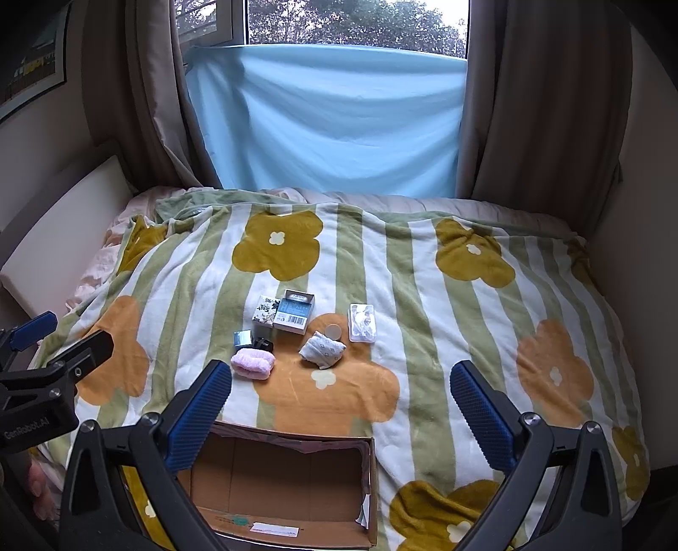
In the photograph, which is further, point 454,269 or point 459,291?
point 454,269

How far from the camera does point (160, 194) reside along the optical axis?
2.592 ft

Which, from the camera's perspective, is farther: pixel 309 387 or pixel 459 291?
pixel 459 291

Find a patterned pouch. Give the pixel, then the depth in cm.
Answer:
(322, 349), 47.5 cm

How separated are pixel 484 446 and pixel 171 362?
0.579 meters

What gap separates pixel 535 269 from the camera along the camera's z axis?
0.644 metres

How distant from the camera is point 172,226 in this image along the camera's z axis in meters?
0.695

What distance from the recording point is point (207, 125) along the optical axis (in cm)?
84.6

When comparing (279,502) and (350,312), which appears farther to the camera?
(350,312)

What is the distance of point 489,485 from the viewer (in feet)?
0.945

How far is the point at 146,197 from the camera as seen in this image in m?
0.764

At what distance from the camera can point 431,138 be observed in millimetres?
861

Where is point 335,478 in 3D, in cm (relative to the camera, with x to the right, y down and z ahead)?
(-0.5, 30.8, 34.1)

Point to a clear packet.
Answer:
(362, 322)

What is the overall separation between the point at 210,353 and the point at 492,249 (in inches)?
31.89

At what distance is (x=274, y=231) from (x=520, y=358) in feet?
2.325

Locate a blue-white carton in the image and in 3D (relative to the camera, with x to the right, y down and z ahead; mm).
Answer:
(293, 312), at (-92, 47, 524)

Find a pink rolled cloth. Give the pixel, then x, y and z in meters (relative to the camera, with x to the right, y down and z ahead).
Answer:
[253,363], at (-0.159, 0.139, 0.451)

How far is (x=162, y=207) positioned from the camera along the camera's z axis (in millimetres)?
748

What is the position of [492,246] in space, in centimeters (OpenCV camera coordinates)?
(47.7, -13.4, 69.8)

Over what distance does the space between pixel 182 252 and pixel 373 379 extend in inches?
23.07
